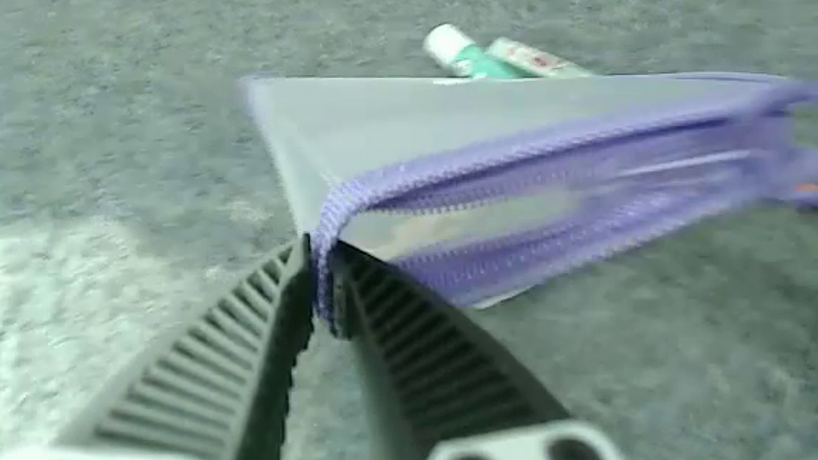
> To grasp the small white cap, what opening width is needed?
~2.0 cm.
